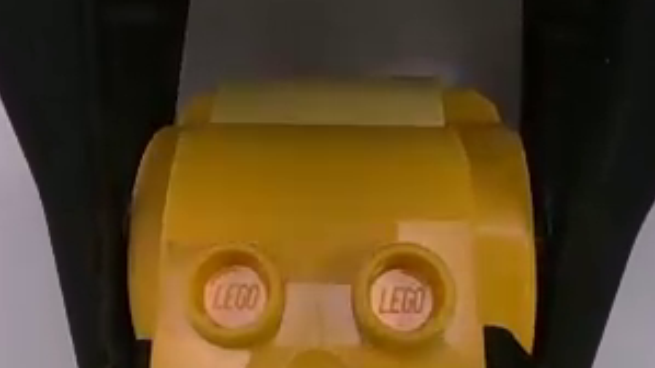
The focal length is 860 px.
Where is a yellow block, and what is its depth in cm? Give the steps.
Location: (316, 266)
Opposite edges: (145, 337), (531, 337)
Size in the image = 531 - 145 = 386 px
Real size ≈ 3.9 cm
Distance from the camera = focal length · real size / size in the image = 860 · 3.9 / 386 = 8.7 cm
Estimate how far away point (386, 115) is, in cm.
10.3
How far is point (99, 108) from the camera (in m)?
0.103
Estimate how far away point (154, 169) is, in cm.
9.7
